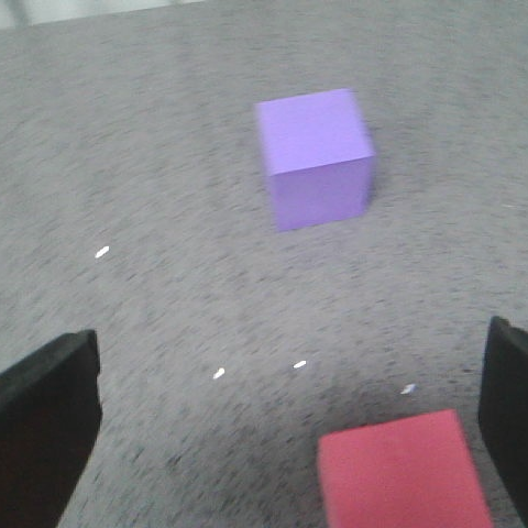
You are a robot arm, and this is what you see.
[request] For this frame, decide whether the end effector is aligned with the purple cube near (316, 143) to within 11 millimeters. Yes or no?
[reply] no
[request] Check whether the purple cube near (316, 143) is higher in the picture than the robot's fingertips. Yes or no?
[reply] Yes.
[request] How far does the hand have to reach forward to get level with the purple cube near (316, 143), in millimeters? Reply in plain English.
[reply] Projected onto the approach axis, the distance from the fingertips to the purple cube near (316, 143) comes to 223 millimeters.
